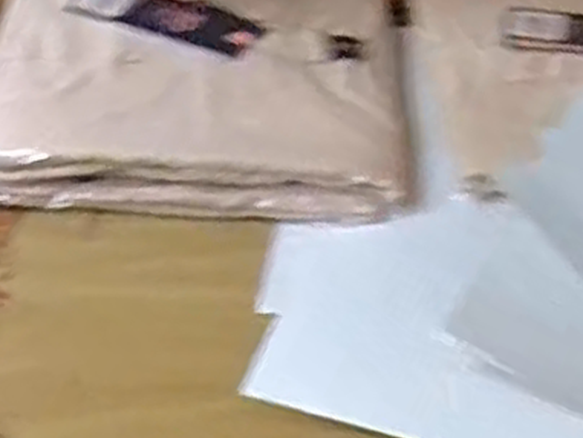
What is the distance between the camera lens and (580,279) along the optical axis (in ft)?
1.663

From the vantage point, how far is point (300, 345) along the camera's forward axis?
1.687 ft

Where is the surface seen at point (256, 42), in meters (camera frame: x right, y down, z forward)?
(-0.022, -0.112, 0.614)

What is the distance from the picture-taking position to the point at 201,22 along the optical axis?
0.625 metres

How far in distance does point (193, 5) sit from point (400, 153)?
17.7cm

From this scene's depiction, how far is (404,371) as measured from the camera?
49.2 cm

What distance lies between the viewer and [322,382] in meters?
0.498

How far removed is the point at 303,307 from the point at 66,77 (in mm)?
203

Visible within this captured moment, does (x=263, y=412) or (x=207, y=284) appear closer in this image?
(x=263, y=412)

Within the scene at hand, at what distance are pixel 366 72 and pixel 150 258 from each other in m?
0.179

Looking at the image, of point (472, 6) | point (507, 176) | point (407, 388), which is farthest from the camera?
point (472, 6)

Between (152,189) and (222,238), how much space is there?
0.166 feet

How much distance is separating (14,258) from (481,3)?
0.353 m

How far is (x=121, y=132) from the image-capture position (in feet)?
1.819

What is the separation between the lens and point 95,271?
55.1 cm

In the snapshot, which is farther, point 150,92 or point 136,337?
point 150,92

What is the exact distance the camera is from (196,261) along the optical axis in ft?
1.836

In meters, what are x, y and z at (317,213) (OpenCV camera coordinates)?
(0.015, -0.003, 0.568)

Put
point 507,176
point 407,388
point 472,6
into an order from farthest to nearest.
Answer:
point 472,6 > point 507,176 > point 407,388

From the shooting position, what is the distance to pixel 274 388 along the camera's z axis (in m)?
0.503

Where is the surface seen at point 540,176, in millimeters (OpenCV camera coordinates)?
(135, -23, 543)

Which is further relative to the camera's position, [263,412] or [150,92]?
[150,92]

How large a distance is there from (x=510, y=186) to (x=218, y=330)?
17.9 centimetres
